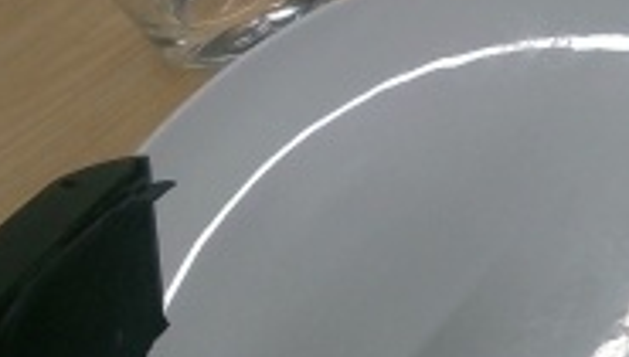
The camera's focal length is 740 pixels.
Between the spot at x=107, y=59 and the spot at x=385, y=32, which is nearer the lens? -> Closer: the spot at x=385, y=32
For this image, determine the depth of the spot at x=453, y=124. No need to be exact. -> 17 cm or so.
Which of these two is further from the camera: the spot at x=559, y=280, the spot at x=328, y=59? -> The spot at x=328, y=59 is more distant.
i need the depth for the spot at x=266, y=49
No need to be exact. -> It's 18 cm away.
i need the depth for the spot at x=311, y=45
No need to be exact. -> Estimated at 18 cm.
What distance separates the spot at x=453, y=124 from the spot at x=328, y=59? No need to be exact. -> Close to 4 cm.
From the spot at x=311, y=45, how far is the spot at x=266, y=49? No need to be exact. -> I get 1 cm.
